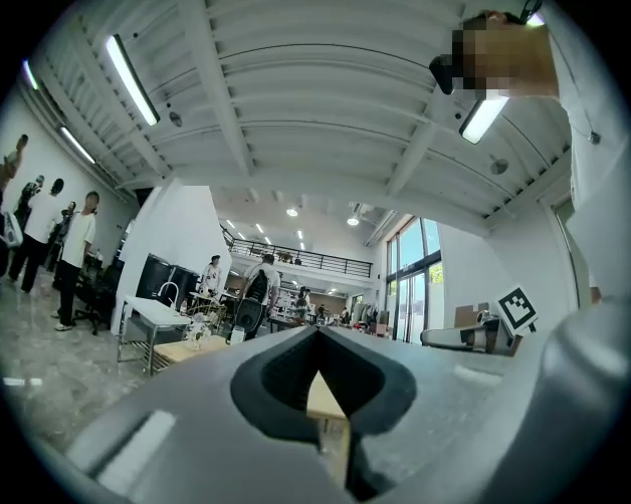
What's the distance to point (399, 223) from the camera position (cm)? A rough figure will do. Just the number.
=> 523
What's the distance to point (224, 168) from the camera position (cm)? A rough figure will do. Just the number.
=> 183
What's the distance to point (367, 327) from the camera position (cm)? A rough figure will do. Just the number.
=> 520
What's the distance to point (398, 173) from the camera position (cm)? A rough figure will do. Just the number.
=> 145
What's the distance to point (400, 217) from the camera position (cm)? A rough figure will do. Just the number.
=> 499
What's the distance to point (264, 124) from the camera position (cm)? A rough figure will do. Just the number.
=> 129
